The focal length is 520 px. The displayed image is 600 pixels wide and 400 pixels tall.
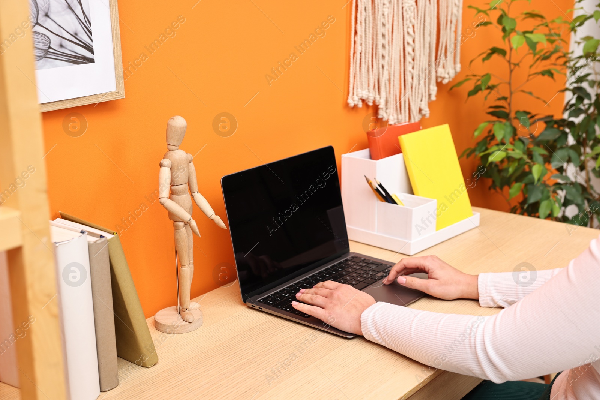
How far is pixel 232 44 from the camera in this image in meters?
1.13

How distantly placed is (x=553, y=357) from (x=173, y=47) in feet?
2.80

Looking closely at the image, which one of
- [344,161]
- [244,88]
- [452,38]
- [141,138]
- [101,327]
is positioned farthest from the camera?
[452,38]

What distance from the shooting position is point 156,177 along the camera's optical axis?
104 cm

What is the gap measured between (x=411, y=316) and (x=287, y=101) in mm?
647

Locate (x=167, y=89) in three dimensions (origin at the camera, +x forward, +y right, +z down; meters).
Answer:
(1.02, -0.26, -0.22)

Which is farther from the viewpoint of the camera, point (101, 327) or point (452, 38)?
point (452, 38)

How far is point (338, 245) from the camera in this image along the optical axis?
4.22 ft

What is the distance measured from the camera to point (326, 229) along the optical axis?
4.13 ft

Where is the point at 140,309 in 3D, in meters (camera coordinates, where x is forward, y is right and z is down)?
(0.83, -0.26, 0.18)

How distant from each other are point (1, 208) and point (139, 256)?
0.63m

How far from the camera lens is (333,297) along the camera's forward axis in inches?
39.1

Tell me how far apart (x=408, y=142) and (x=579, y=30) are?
5.45 ft

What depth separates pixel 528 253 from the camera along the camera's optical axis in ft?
4.29

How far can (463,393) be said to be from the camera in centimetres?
101

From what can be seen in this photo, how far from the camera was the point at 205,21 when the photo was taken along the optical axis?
42.0 inches

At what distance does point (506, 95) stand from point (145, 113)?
1.71m

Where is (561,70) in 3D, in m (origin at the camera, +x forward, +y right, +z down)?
(2.49, 1.26, -0.63)

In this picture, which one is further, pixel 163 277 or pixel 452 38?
pixel 452 38

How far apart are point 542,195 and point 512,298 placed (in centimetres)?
102

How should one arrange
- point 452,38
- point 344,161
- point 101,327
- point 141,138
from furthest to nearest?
1. point 452,38
2. point 344,161
3. point 141,138
4. point 101,327

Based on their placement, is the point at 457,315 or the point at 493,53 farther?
the point at 493,53

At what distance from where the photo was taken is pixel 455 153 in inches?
63.7
